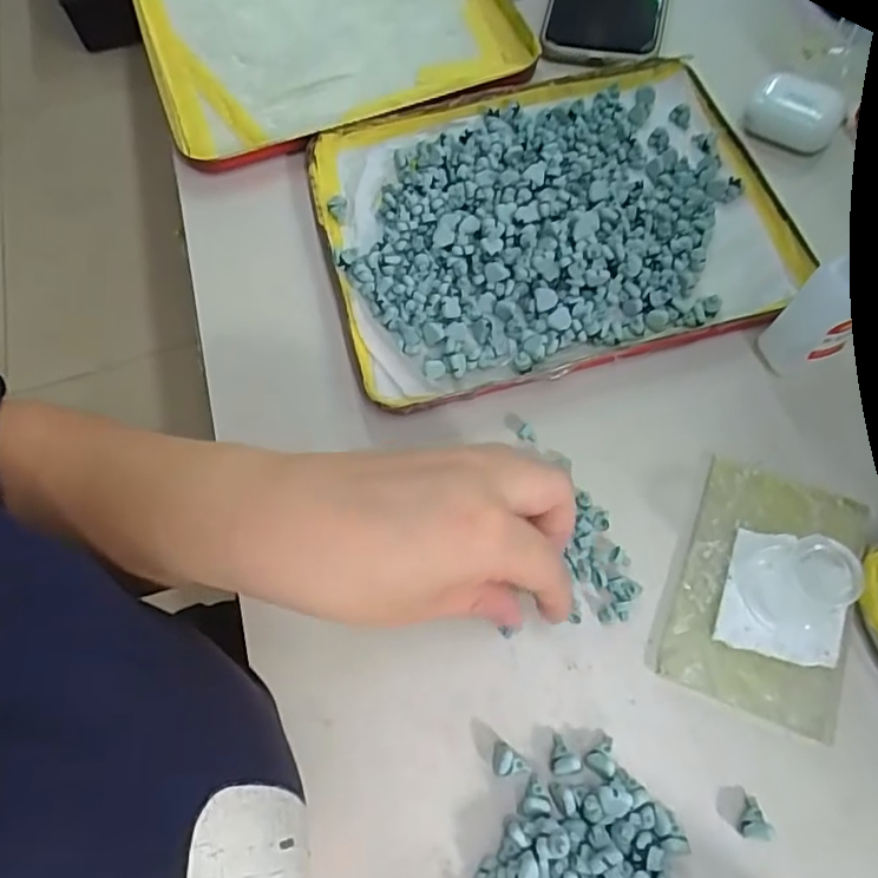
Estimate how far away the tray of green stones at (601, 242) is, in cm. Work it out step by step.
Edges: (334, 289), (765, 176)
Actual size ≈ 25.2 cm
Size in pixels = √((765 - 334)² + (289 - 176)²) = 446 px
Focal length ≈ 680 px
Distance from the camera = focal length × actual size / size in pixels = 680 × 25.2 / 446 = 38.4 cm
